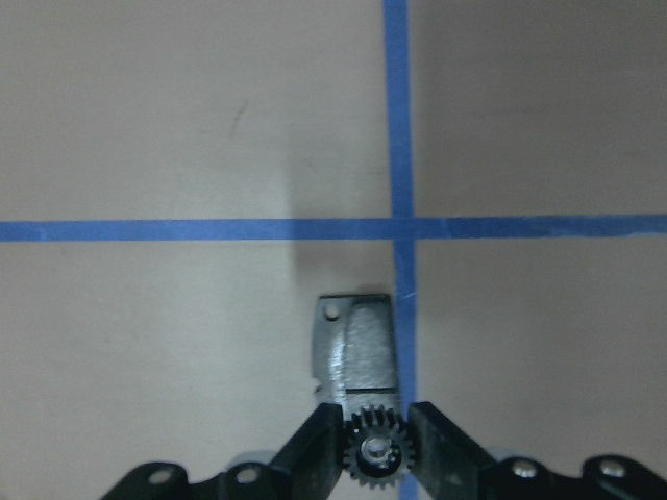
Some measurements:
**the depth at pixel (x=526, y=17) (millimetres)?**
195 mm

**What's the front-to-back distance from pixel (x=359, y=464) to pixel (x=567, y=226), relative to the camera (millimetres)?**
101 mm

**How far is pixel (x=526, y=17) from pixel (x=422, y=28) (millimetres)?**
42 mm

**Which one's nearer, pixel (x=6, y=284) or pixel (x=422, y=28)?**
Pixel (x=422, y=28)

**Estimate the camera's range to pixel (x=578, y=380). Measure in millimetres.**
230 mm

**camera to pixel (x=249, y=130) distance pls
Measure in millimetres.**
213 mm

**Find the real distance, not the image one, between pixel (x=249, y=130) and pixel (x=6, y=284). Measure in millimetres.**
145 mm

